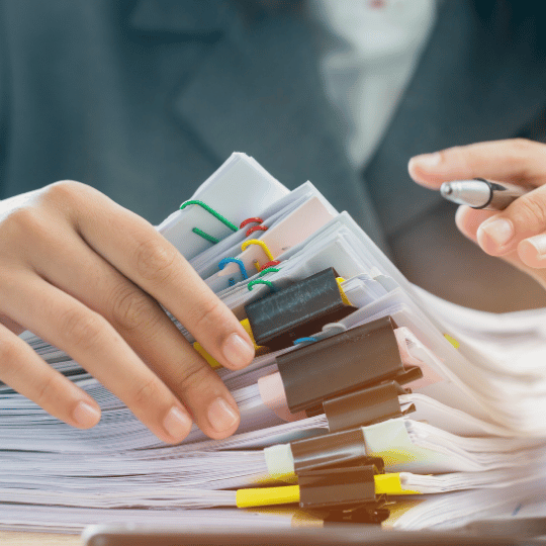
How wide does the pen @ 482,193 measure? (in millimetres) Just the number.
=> 12
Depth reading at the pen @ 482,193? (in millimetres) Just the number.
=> 279
